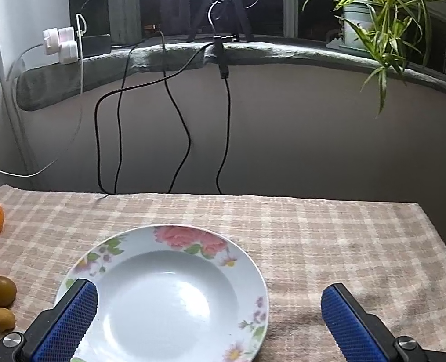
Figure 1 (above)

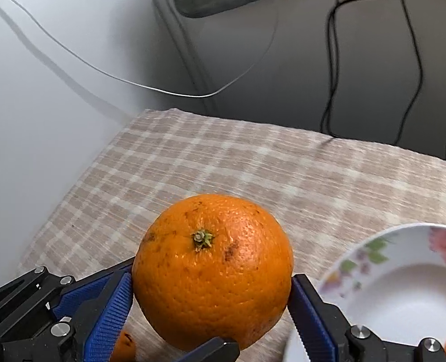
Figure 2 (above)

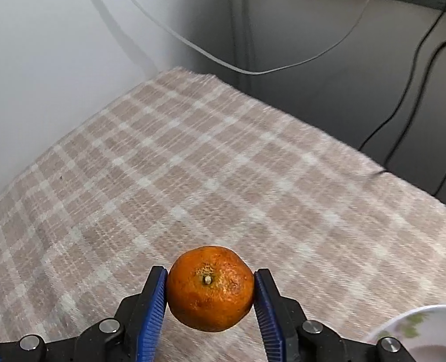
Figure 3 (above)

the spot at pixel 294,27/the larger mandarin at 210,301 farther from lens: the spot at pixel 294,27
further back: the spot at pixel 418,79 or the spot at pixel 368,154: the spot at pixel 368,154
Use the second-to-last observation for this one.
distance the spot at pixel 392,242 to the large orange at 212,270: 13.3 cm
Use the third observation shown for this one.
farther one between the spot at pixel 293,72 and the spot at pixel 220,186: the spot at pixel 293,72
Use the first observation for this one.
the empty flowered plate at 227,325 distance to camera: 19.1 cm
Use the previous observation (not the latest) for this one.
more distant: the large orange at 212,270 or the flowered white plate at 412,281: the flowered white plate
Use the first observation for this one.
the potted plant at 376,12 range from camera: 29.4 cm
